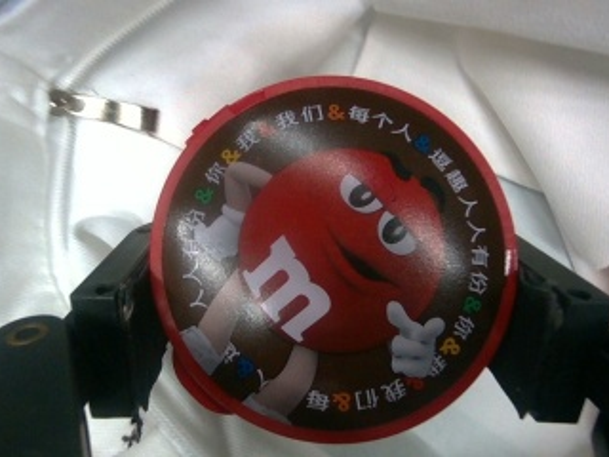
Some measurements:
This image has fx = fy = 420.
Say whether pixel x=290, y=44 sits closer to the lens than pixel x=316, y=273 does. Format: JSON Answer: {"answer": false}
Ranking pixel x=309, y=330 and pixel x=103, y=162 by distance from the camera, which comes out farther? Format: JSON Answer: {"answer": "pixel x=103, y=162"}
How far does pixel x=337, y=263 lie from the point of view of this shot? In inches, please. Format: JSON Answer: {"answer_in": 3.1}
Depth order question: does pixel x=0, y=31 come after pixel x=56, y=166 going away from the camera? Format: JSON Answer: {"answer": false}
